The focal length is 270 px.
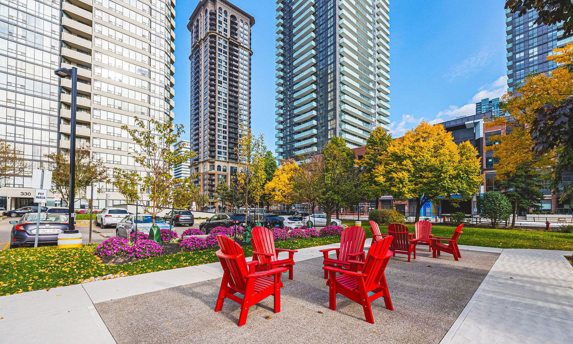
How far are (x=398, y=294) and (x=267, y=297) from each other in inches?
98.4

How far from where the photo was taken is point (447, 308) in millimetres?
4445

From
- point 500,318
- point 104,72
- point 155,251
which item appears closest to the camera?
point 500,318

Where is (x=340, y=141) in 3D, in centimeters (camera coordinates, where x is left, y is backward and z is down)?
(-743, -3725, -425)

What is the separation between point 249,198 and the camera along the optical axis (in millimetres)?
16484

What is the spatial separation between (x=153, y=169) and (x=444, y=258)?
1131 cm

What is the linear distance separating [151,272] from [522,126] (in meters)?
19.6

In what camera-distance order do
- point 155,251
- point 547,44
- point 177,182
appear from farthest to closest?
1. point 547,44
2. point 177,182
3. point 155,251

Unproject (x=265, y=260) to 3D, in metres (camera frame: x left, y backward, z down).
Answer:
(0.44, -5.81, 1.90)

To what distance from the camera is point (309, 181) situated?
18.2 m

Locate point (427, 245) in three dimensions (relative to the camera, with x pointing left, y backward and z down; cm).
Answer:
(-538, -1034, 281)

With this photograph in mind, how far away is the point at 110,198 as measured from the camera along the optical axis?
153ft

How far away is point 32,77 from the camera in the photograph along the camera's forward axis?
1690 inches

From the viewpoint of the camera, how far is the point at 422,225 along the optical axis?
934 cm

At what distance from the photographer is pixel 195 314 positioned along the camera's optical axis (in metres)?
4.17

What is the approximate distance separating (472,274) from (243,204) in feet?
48.0

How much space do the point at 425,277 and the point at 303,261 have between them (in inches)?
131

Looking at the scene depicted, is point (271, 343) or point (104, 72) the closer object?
point (271, 343)

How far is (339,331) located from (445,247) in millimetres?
6738

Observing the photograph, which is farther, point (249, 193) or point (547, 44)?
point (547, 44)

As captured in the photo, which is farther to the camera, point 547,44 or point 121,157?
point 547,44

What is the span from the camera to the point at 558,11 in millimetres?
4562

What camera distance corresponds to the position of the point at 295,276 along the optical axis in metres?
6.43
